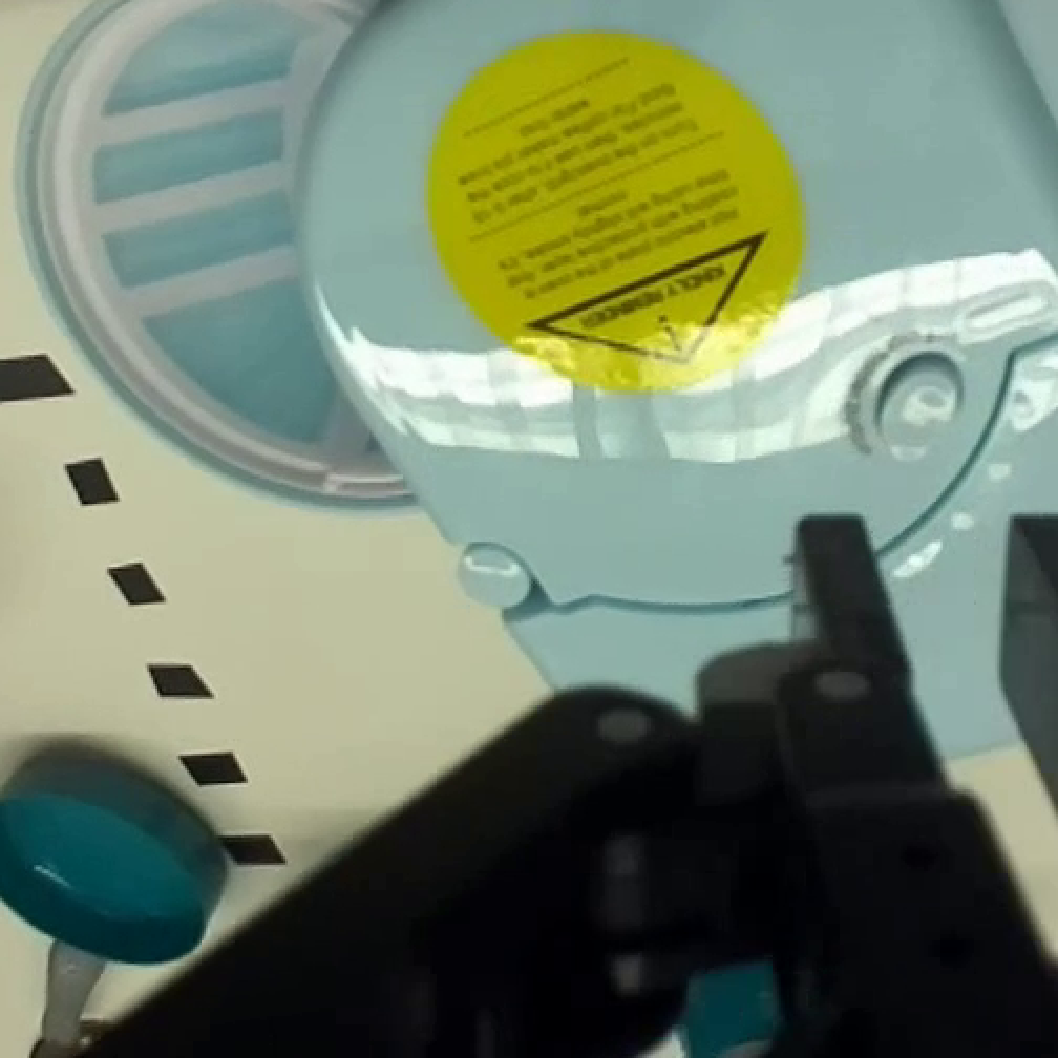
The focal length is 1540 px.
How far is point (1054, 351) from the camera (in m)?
0.250
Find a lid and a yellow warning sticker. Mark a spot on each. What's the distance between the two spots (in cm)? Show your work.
Lid: at (880, 158), depth ≈ 23.8 cm
Yellow warning sticker: at (618, 215), depth ≈ 25.3 cm
Difference across the image ≈ 4.1 cm
Depth difference = 25.3 - 23.8 = 1.5 cm
Straight-line distance = √(difference across the image² + depth difference²) = √(4.1² + 1.5²) = 4.4 cm
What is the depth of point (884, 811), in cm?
10.3
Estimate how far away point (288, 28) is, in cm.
29.5
